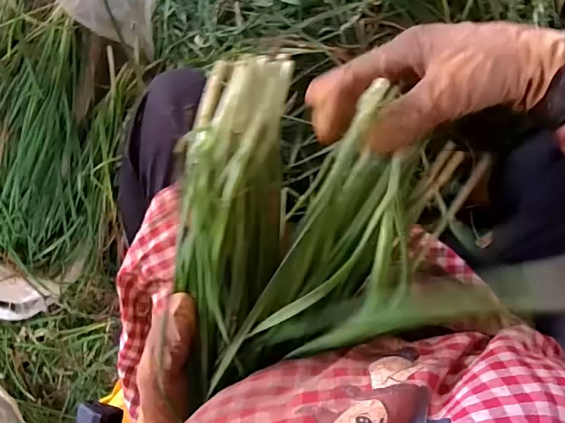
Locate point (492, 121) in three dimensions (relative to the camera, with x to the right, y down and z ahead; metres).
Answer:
(0.266, -0.120, 0.554)

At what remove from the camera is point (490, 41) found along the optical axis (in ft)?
0.749

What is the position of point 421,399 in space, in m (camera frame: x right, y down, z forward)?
(0.069, 0.094, 0.215)

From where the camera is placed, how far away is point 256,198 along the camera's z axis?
0.843 ft

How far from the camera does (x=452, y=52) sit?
0.784ft

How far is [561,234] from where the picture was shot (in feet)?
1.295

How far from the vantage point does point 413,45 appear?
0.256 m

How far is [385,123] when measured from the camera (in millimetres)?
249

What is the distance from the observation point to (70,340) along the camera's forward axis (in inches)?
30.86

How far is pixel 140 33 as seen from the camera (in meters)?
0.636

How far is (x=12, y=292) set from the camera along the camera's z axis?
2.336ft
